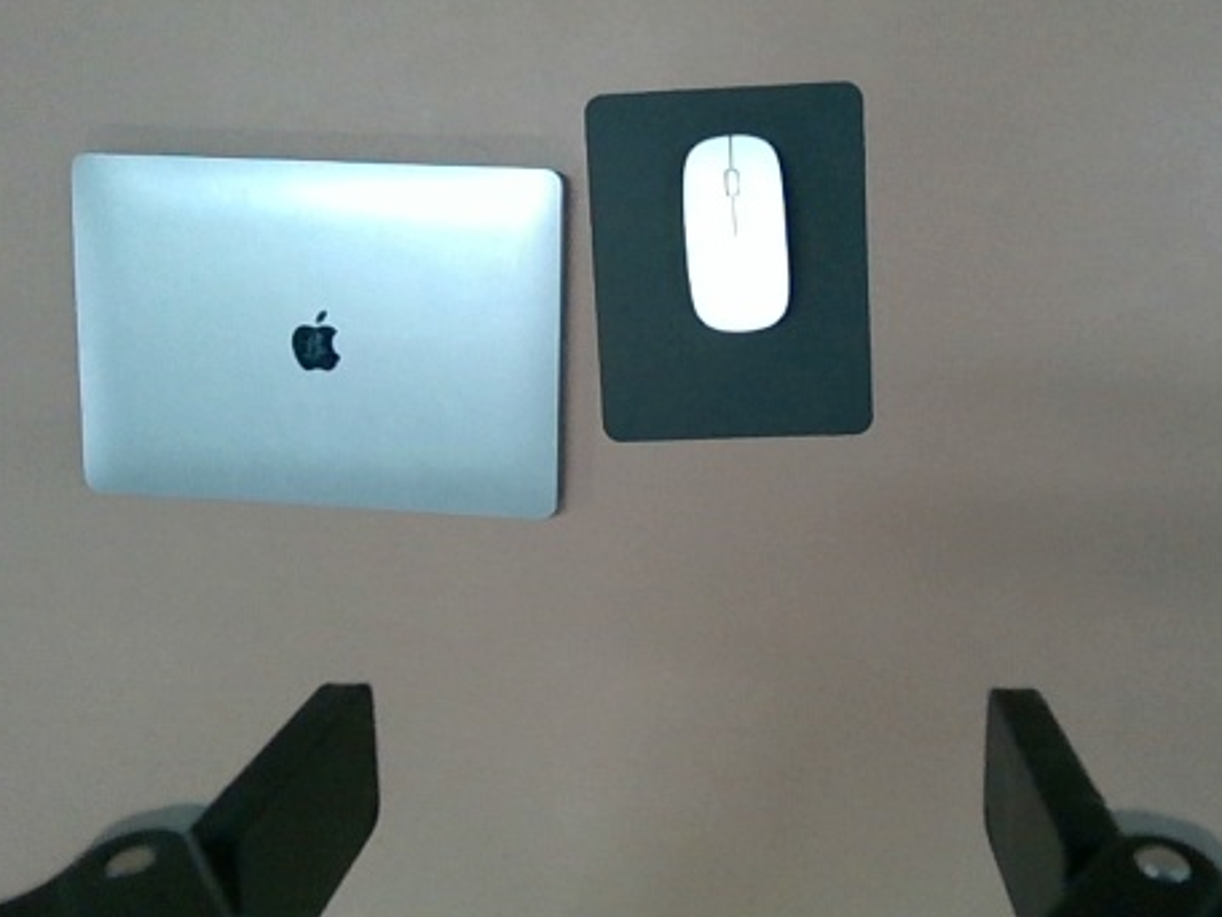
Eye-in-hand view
Would someone be mistaken to describe the mouse as smaller than the silver laptop?
No.
Looking from the bottom of the picture upward, is the silver laptop seen later than the mouse?
No.
Of the two ends of the x-interval covering the silver laptop and the mouse, which, right or left, is set by the silver laptop?
Left.
To photograph it on a seamless paper sweep, which of the silver laptop or the mouse would need the shorter sheet?
The mouse.
To push the mouse closer to the silver laptop, which way in the camera image should the gripper shove it, left or right?
Left.
